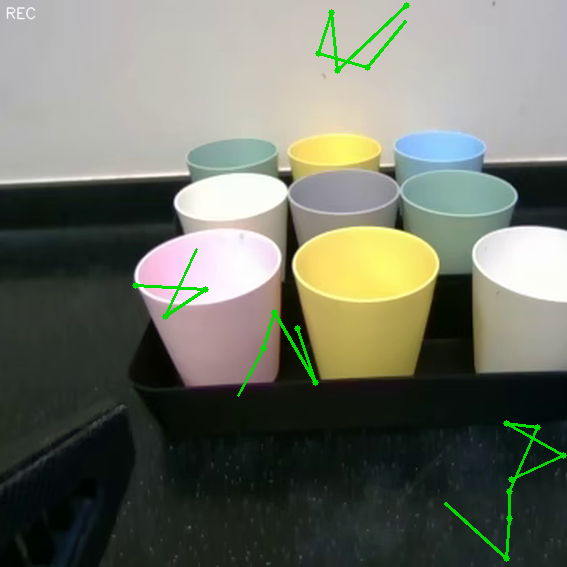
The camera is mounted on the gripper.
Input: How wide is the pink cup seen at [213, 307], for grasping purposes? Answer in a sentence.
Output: A grasp on the pink cup seen at [213, 307] requires a jaw opening of about 66 mm.
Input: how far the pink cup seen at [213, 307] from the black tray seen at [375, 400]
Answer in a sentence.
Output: The real-world distance between the pink cup seen at [213, 307] and the black tray seen at [375, 400] is approximately 96 mm.
